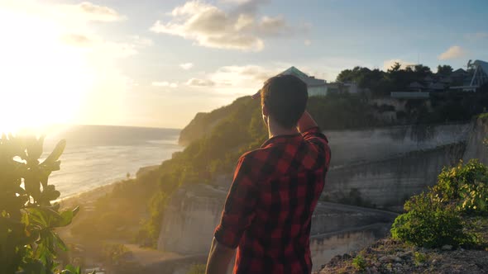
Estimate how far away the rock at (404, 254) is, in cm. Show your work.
Endpoints: (398, 256), (412, 252)
Real span ~ 27.6 cm
Span in the image = sqrt((412 - 398)**2 + (256 - 252)**2) = 15 px
Focal length ~ 350 px
Distance from the camera = focal length * real span / span in the image = 350 * 27.6 / 15 = 644.0 cm
